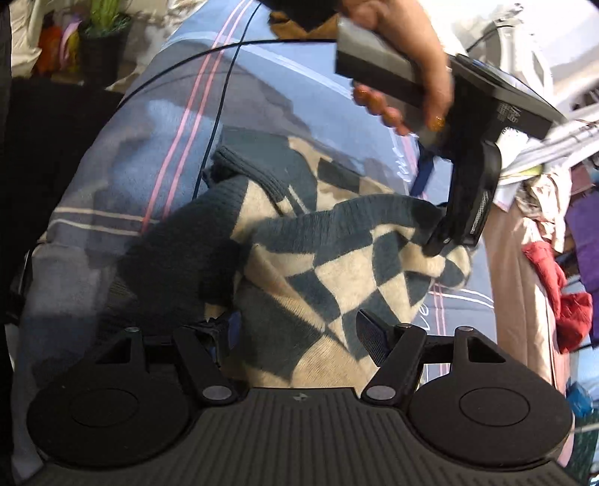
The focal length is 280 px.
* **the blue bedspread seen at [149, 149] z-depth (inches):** 8
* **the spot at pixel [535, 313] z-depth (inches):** 29
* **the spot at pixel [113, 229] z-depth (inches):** 6
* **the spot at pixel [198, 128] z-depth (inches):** 9
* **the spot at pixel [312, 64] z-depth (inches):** 15
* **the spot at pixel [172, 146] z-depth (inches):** 8
